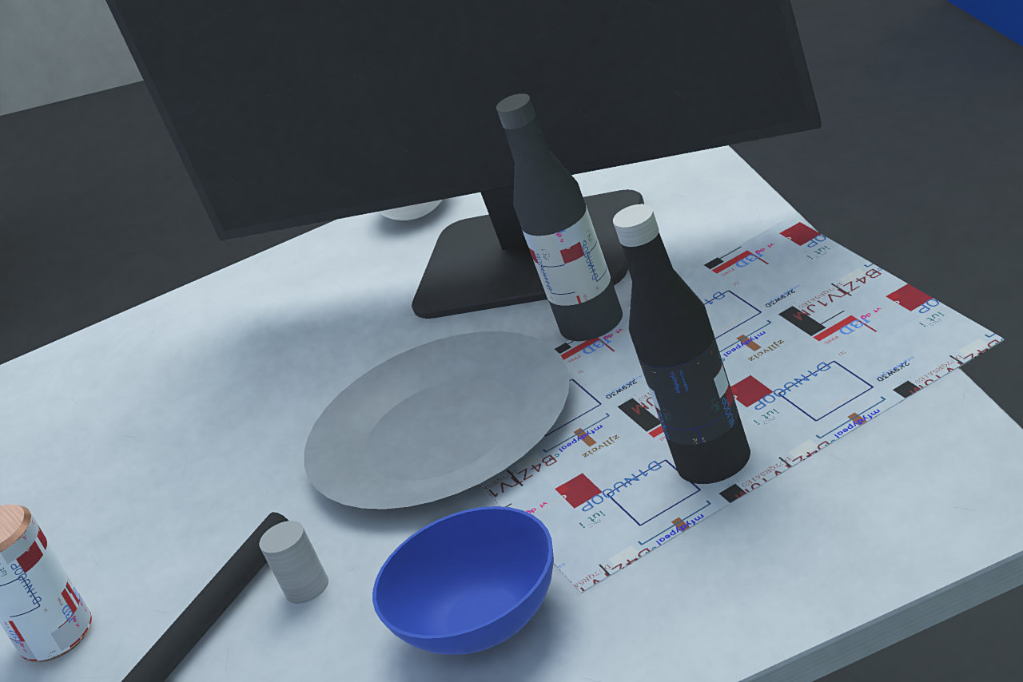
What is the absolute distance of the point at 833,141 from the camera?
10.801 feet

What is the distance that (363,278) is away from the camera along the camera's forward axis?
1.860m

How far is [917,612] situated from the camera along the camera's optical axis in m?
1.235

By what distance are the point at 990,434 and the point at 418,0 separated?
65.0 centimetres

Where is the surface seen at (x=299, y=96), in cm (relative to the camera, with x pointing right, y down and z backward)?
(-20.2, -23.3, -172.1)

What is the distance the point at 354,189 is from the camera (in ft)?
5.816

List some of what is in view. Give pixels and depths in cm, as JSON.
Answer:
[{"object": "cylinder", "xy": [293, 561], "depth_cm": 142.4}, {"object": "monitor", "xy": [429, 117], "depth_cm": 170.8}]

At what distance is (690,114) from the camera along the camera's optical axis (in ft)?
5.426

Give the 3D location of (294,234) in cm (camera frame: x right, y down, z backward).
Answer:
(-44.2, -21.7, -368.4)

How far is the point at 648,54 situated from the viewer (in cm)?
162.6

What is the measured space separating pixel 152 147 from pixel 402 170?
105.69 inches

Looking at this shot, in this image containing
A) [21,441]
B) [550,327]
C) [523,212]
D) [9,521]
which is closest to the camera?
[9,521]

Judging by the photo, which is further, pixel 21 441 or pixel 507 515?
pixel 21 441

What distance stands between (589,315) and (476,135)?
22.3 centimetres

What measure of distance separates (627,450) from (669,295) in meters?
0.194

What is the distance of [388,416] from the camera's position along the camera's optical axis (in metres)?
1.621

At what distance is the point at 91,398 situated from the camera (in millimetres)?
1834

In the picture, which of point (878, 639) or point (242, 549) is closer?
point (878, 639)
